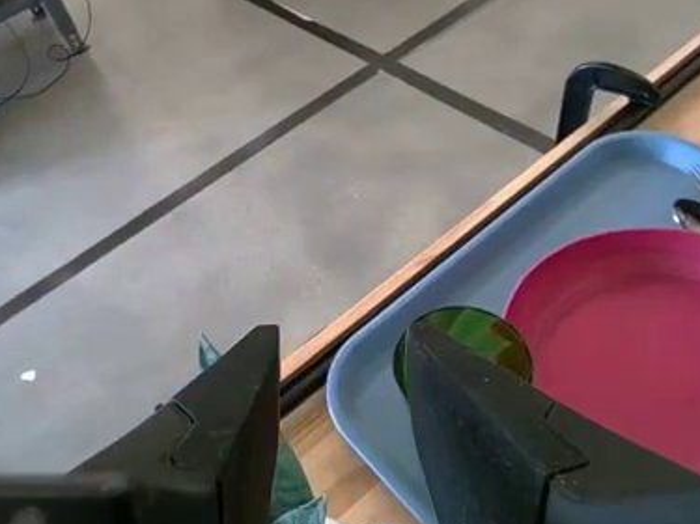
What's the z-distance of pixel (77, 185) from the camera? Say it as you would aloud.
two hundred eleven centimetres

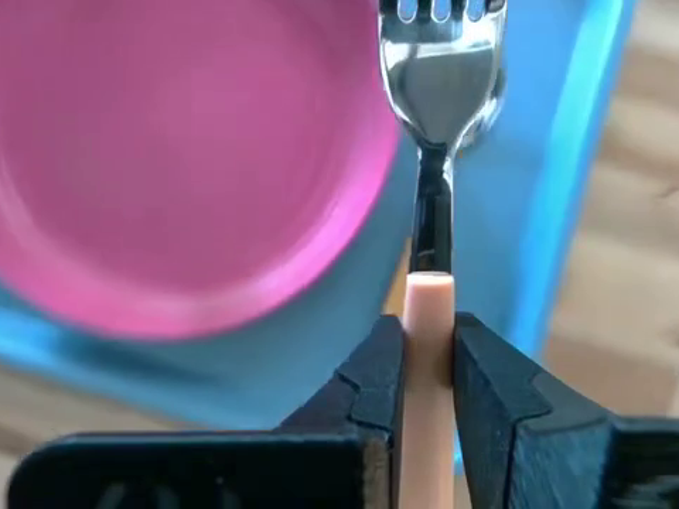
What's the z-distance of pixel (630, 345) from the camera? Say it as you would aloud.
twenty-six centimetres

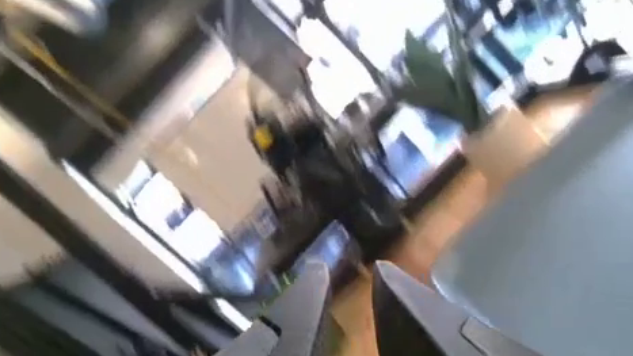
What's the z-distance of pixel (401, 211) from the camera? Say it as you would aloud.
seventy-eight centimetres

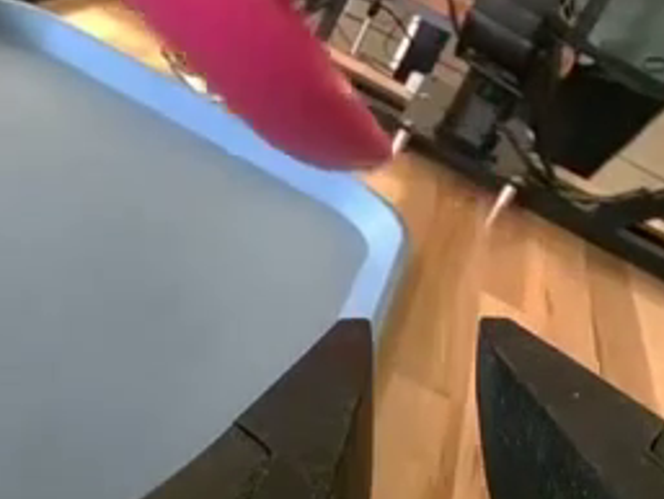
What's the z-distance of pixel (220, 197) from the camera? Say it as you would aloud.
fifty-three centimetres

